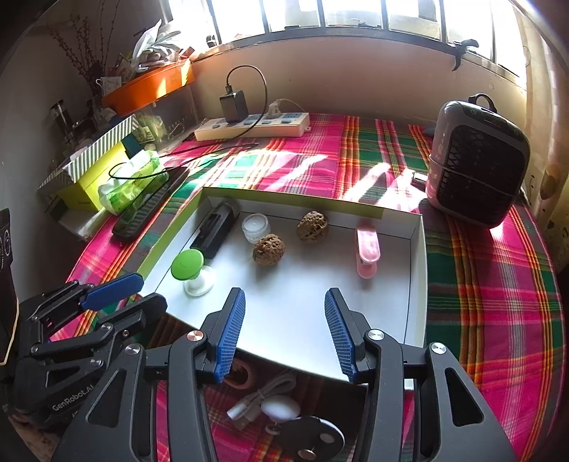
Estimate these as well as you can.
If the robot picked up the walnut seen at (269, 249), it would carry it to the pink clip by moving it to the right in the frame.
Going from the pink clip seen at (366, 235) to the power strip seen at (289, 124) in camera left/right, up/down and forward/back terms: 6.0 cm to the left, 20.4 cm up and 18.0 cm forward.
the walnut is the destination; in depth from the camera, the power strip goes closer
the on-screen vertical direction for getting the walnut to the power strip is up
